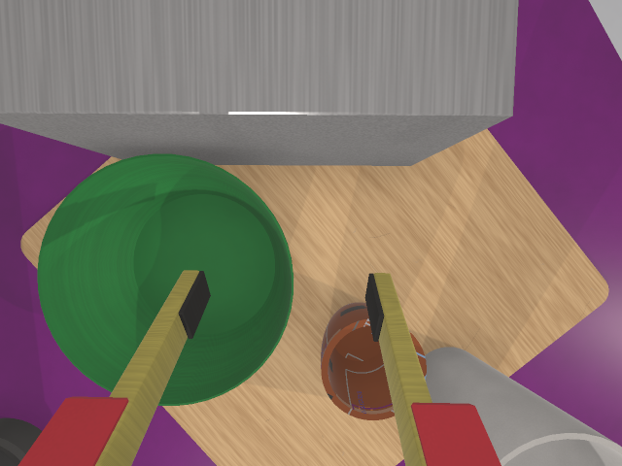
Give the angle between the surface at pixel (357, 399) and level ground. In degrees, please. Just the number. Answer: 88
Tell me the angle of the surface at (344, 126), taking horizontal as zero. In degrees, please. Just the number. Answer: 90
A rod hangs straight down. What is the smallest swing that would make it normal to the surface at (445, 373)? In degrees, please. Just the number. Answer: 83
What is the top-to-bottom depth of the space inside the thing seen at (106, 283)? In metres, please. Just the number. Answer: 0.062
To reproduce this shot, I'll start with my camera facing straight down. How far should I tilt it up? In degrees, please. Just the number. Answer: 4
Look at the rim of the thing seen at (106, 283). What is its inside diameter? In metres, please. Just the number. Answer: 0.155
